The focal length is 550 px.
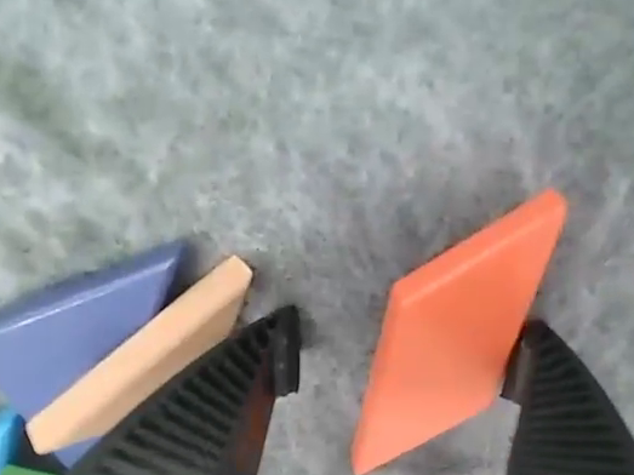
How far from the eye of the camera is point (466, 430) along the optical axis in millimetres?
126

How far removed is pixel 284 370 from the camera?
10.7 centimetres

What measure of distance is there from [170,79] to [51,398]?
70 mm

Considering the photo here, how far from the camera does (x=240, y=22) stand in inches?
3.56

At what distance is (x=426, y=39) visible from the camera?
91mm

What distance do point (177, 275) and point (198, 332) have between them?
0.014m

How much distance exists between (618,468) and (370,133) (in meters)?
0.064

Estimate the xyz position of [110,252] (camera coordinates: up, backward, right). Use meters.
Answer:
(-0.003, -0.109, -0.041)

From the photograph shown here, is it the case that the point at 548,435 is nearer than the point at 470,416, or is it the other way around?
the point at 548,435

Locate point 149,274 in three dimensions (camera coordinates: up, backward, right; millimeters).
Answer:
(-7, -102, -31)

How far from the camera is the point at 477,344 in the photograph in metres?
0.103

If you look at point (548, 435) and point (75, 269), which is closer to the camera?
point (548, 435)

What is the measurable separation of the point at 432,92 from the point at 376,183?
0.061 ft

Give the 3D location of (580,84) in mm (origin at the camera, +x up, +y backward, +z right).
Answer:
(26, -93, 44)

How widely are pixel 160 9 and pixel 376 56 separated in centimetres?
3.6

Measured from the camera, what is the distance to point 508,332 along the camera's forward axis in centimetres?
10.3

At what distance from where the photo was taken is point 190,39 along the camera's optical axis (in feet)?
0.301

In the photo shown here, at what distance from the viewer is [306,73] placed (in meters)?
0.094

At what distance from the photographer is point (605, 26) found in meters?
0.089

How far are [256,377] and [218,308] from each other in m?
0.015
